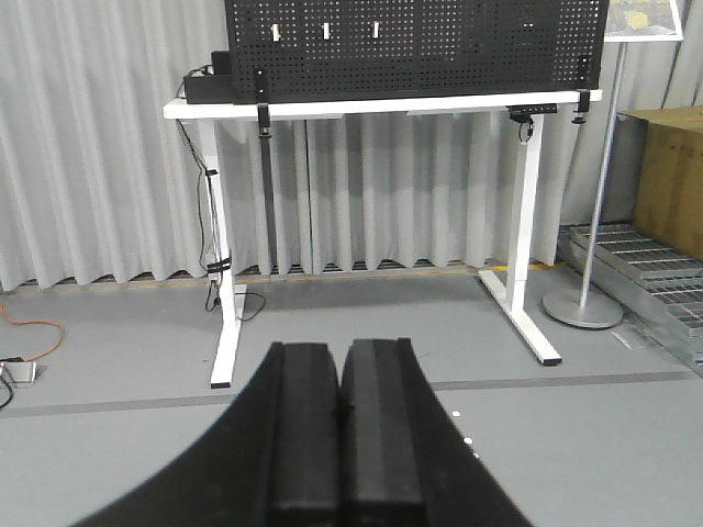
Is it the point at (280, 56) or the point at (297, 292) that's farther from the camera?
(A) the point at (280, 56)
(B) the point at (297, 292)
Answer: B
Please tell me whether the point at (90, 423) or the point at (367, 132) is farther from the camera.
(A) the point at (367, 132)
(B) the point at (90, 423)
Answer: A
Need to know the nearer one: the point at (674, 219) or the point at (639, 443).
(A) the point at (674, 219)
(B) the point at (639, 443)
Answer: B
